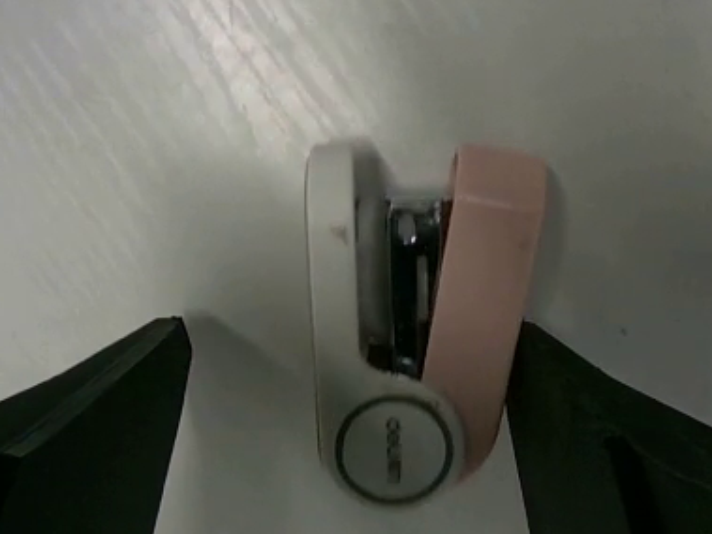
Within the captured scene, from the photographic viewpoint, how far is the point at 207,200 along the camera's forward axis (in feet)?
0.492

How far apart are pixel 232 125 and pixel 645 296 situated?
0.090 m

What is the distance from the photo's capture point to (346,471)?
0.436ft

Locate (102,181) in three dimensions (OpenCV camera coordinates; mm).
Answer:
(-52, -17, 151)

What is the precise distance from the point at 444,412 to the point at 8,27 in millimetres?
112

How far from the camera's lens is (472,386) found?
131mm

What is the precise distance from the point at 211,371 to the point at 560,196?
0.081 meters

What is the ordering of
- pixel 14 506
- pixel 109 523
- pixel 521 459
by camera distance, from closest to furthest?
pixel 14 506
pixel 109 523
pixel 521 459

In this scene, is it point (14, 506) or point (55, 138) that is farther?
point (55, 138)

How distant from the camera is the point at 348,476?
133mm

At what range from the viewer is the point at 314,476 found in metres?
0.162

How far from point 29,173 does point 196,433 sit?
0.065 meters

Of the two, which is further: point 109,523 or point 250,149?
point 250,149

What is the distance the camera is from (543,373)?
0.385 feet

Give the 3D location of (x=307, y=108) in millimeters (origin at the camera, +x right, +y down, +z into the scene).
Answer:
(-10, -31, 144)

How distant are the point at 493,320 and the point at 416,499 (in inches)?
1.39

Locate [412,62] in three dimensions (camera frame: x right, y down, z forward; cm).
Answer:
(1.1, -3.9, 14.1)

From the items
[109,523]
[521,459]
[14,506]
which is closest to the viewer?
[14,506]

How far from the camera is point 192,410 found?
0.526ft

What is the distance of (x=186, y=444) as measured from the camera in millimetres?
162

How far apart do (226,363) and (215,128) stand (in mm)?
49

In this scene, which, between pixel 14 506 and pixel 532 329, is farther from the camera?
pixel 532 329

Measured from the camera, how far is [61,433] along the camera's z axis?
0.094 m
